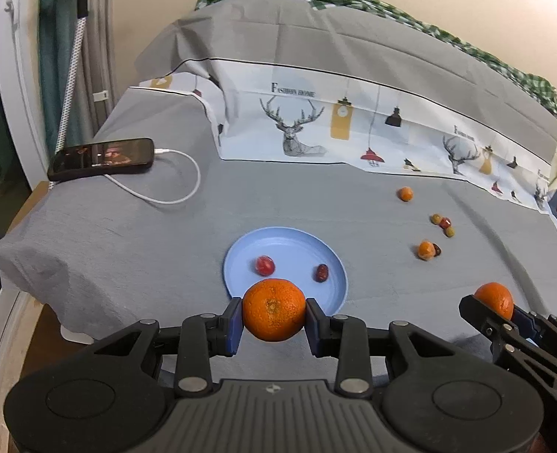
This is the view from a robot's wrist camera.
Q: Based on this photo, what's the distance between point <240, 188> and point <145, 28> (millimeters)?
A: 752
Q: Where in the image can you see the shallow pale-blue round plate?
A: <283, 239>
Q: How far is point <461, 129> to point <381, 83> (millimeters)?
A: 339
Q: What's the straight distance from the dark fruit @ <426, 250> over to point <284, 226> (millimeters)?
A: 303
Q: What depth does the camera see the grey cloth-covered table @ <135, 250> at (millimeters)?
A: 285
